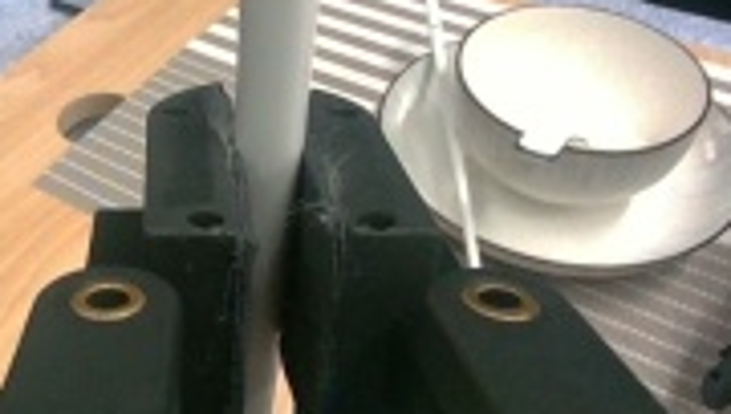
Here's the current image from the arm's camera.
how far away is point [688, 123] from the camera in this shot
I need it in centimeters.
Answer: 44.5cm
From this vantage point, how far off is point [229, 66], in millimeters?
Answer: 556mm
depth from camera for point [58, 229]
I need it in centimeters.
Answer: 45.0cm
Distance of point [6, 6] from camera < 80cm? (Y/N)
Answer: N
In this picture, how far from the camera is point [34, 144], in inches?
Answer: 19.4in
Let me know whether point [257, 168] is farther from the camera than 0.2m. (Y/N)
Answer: N
